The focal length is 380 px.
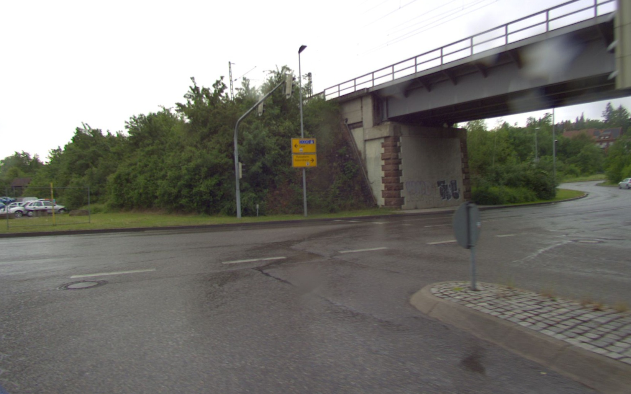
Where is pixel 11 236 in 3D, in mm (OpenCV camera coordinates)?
(-12878, 1633, 15438)

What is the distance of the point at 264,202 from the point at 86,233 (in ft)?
36.1

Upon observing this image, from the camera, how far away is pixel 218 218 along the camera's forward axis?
23.6 meters

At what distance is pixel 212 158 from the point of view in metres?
24.0

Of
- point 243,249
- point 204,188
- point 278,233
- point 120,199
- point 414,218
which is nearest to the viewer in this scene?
point 243,249

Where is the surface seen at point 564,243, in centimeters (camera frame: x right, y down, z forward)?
(661, 119, 1059)

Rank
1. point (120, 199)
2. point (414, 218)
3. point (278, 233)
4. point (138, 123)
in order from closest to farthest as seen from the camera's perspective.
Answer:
point (278, 233) < point (414, 218) < point (120, 199) < point (138, 123)

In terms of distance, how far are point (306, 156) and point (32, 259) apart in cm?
1610

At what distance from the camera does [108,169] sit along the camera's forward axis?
3527 centimetres

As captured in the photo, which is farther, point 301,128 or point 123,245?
point 301,128

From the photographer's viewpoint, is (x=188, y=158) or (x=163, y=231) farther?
(x=188, y=158)

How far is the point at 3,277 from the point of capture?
7362mm

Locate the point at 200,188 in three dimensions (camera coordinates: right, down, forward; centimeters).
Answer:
(-716, -54, 2329)

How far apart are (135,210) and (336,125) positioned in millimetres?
16750

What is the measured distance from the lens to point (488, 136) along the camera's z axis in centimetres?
4326

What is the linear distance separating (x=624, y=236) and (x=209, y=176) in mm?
19972

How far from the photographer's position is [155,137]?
3207cm

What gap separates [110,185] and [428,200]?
26650mm

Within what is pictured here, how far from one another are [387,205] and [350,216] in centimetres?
331

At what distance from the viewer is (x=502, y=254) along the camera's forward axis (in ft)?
29.3

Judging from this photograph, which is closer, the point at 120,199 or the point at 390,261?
the point at 390,261

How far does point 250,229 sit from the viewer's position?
1983 centimetres

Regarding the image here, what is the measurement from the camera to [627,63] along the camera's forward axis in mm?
3494
